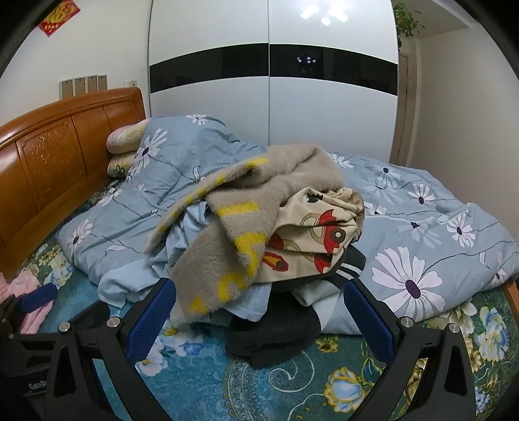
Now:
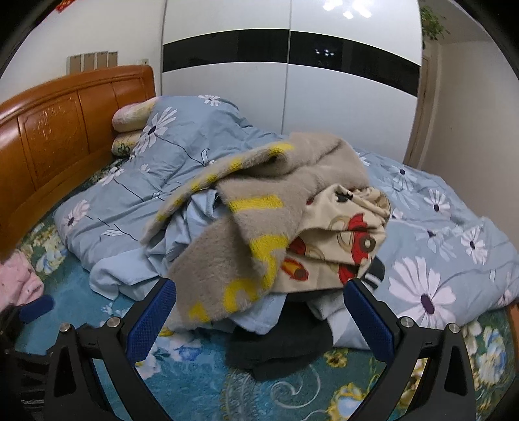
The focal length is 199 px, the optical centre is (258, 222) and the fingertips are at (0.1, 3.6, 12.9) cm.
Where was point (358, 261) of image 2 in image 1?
[331, 250]
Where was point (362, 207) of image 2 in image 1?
[332, 204]
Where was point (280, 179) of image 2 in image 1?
[257, 188]
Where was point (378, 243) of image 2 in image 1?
[349, 234]
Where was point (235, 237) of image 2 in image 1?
[224, 238]
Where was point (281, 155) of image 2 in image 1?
[255, 168]
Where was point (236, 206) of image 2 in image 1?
[222, 212]
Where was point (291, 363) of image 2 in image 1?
[285, 350]
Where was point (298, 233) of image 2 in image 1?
[274, 230]
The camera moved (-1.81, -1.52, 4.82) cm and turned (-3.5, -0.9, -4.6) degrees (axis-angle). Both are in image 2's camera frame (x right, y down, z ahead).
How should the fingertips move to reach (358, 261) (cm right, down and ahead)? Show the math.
In image 1: (331, 250)
Lens distortion: too large to triangulate
Depth ≈ 21.3 cm
Right of the camera ≈ 12.0 cm
Down from the camera ≈ 4.7 cm
Offset = (right, down, depth) - fingertips = (12.0, 4.7, 21.3) - (0.1, 3.6, 12.9) = (11.9, 1.1, 8.4) cm
Between the fingers? no
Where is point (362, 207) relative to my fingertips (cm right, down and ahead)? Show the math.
In image 1: (332, 204)
Lens distortion: too large to triangulate
Depth ≈ 24.8 cm
Right of the camera ≈ 14.4 cm
Down from the camera ≈ -2.1 cm
Offset = (right, down, depth) - fingertips = (14.4, -2.1, 24.8) - (0.1, 3.6, 12.9) = (14.3, -5.7, 11.9) cm
Between the fingers? no
